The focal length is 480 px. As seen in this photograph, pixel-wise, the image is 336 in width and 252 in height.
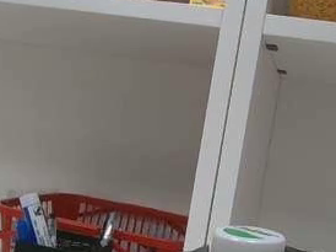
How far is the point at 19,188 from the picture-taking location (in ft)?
2.46

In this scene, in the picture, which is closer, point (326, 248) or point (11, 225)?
point (11, 225)

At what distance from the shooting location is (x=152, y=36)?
0.53 m

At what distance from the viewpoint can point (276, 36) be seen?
0.42m

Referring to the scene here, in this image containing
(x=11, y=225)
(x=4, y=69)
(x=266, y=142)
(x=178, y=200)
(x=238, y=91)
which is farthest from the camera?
(x=4, y=69)

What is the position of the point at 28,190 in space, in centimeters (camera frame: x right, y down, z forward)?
(-20.8, 9.9, 74.7)

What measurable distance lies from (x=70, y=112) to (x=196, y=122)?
19.3 centimetres

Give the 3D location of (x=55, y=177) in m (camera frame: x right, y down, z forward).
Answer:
(-0.165, 0.078, 0.735)

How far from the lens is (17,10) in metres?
0.53

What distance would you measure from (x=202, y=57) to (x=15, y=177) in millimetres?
356

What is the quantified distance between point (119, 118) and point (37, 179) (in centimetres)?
15.9

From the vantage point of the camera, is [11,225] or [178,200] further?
[178,200]

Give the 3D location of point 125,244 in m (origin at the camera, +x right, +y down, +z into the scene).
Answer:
(-0.044, 0.126, 0.515)

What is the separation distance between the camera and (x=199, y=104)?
67.7 centimetres

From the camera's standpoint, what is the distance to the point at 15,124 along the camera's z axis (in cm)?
76.1

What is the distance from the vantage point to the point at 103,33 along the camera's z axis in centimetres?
57.1

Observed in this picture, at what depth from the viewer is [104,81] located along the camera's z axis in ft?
2.37

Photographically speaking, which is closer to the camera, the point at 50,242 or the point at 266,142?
the point at 50,242

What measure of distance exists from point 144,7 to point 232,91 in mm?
115

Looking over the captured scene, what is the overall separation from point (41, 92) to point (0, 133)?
9.1 cm

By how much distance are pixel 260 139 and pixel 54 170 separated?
343mm

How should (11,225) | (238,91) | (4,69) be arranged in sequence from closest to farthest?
1. (238,91)
2. (11,225)
3. (4,69)

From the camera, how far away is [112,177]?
2.327ft
